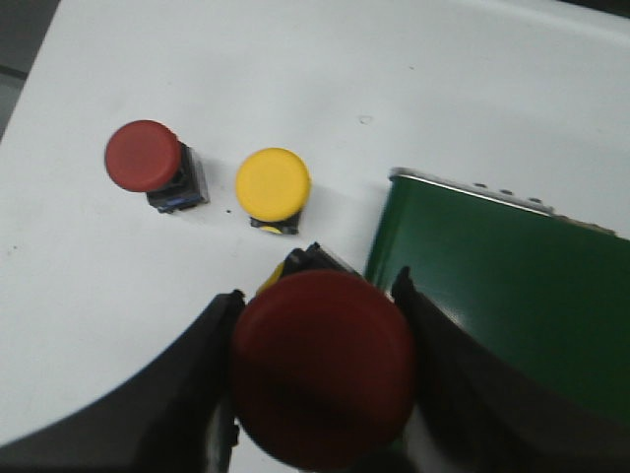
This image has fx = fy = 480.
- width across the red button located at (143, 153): 38 mm.
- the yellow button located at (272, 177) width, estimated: 38 mm.
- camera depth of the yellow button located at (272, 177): 243 mm.
